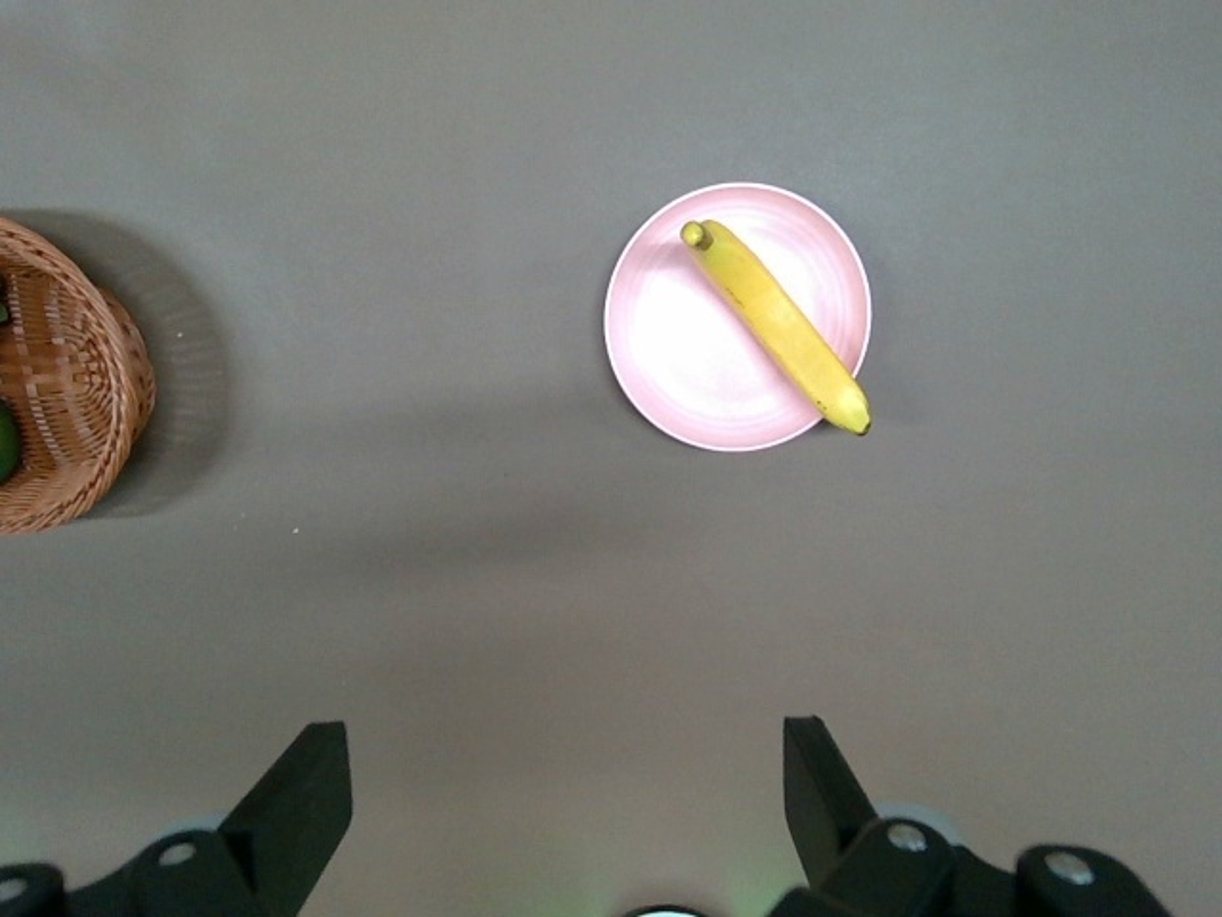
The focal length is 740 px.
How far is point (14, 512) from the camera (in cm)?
57.8
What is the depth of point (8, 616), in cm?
65.5
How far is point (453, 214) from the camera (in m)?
0.563
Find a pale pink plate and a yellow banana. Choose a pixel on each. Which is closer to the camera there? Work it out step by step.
Pale pink plate: at (688, 363), depth ~ 57.1 cm
Yellow banana: at (776, 323), depth ~ 51.6 cm
Depths: 51.6 < 57.1
Answer: yellow banana
